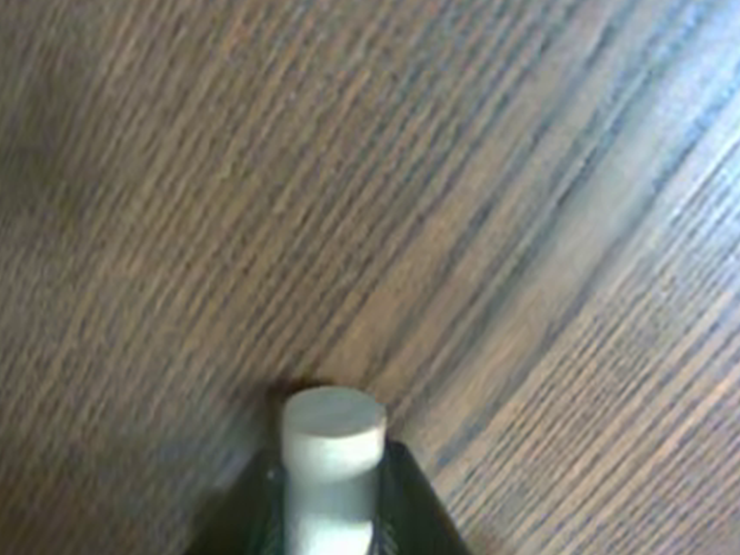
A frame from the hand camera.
How far is the spot at 277,135 from me, looking through this camera? A rough figure will do.
About 88 mm.
Please tell me the depth of the spot at 71,334 as seen from the camera. A rough figure will do.
96 mm from the camera.
So how far away from us is the spot at 533,44 in this picture? A rough figure will do.
Roughly 84 mm from the viewpoint.
i need the depth for the spot at 542,395
A rough figure will do.
Approximately 96 mm.
Find the distance between the spot at 699,453 and the camera. A rough figure will do.
The camera is 98 mm from the spot at 699,453.
what's the real distance the spot at 71,334 to the spot at 699,453
A rough figure will do.
That's roughly 109 mm.
